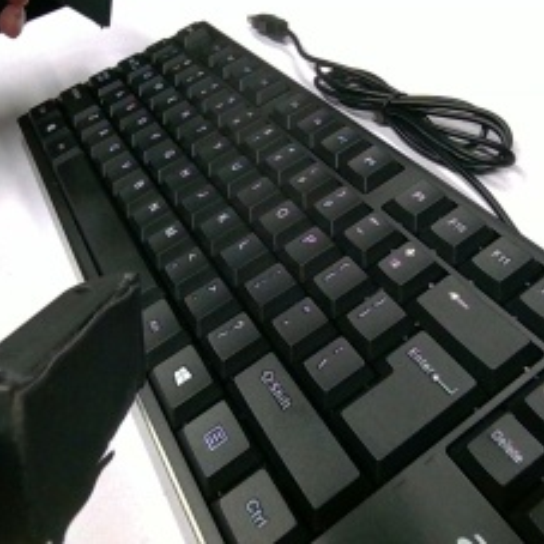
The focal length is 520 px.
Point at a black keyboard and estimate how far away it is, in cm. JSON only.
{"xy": [375, 415], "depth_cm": 13.6}
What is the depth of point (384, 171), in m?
0.195
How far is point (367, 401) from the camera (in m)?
0.139
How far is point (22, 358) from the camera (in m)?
0.064
